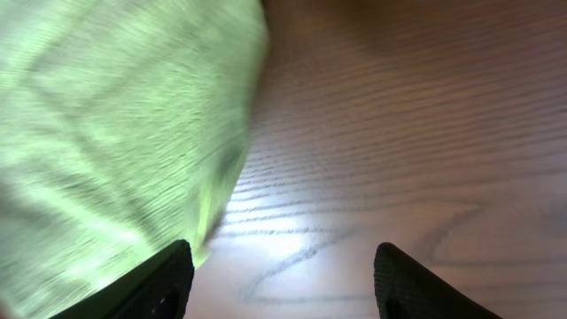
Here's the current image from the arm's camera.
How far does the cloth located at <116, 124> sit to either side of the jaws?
Roughly 11.0 cm left for the cloth located at <116, 124>.

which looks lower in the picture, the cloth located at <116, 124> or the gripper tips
In the picture, the gripper tips appear lower than the cloth located at <116, 124>.

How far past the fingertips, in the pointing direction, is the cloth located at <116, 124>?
It's 10.9 cm.

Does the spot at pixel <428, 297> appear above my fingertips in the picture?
No.

